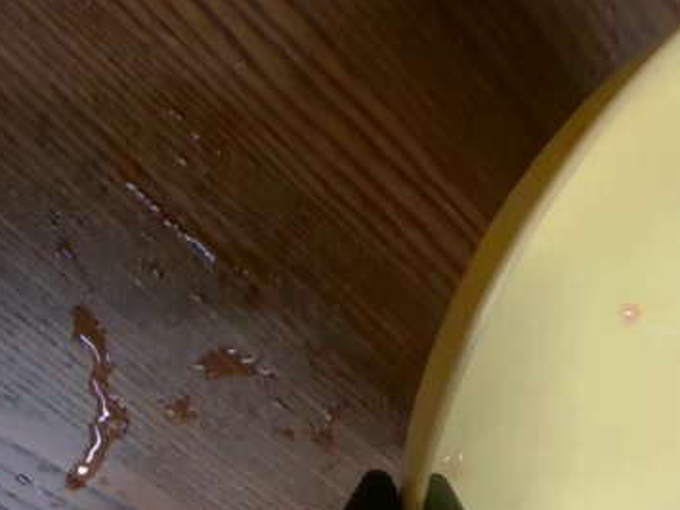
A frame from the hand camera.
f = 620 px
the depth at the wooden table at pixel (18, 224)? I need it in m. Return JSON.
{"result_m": 0.21}
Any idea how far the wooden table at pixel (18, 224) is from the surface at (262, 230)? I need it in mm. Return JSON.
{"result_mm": 77}
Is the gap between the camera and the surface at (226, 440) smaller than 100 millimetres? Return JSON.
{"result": false}
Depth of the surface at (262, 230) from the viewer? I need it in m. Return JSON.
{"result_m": 0.22}
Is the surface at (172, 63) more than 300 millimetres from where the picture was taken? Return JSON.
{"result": false}
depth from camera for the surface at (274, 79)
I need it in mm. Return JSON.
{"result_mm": 212}
